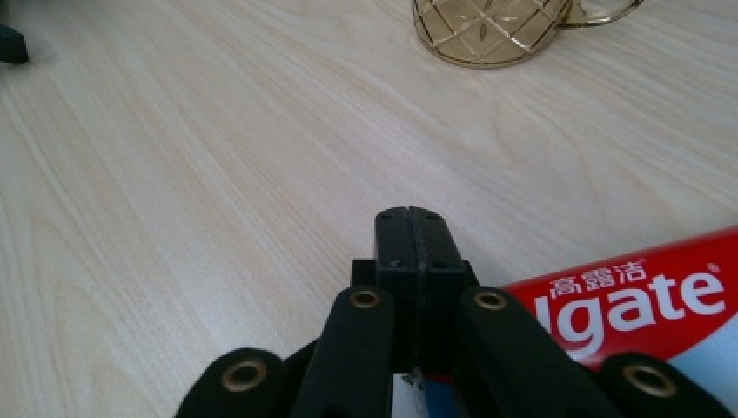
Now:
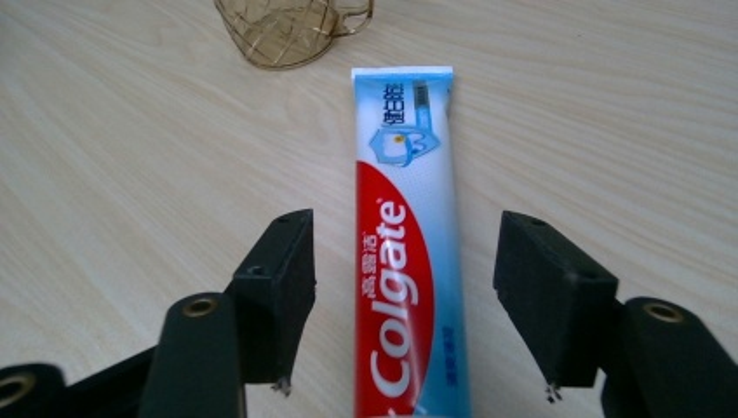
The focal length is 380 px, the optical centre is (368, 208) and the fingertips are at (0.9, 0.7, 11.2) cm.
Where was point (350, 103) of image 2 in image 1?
[596, 135]
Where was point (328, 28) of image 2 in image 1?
[556, 13]
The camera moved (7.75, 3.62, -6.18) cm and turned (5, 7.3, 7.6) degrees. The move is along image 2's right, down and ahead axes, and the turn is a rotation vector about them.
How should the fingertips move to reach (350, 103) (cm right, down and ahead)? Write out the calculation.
In image 1: (596, 135)
Lens distortion: small
Without the rotation = (596, 135) rotated by (-5, -7.3, -7.6) degrees = (523, 148)
Disparity in x = 523 - 350 = 173 px
Pixels from centre = 523 - 368 = 155 px
Depth = (focal length × move right - pixels from centre × move ahead) / disparity = (380 × 7.75 - 155 × (-6.18)) / 173 = (2945 - (-957.9)) / 173 = 3902.9 / 173 = 22.6 cm
Right of the camera = (x - centre x) × depth / focal length = (350 - 368) × 22.6 / 380 = -1.1 cm
Down from the camera = (y - centre y) × depth / focal length = (103 - 208) × 22.6 / 380 = -6.2 cm
From the fingertips = (right, down, depth) - fingertips = (-1.1, -6.2, 22.6) - (0.9, 0.7, 11.2) = (-2.0, -6.9, 11.4) cm
Would closing now pinch that exact spot? no
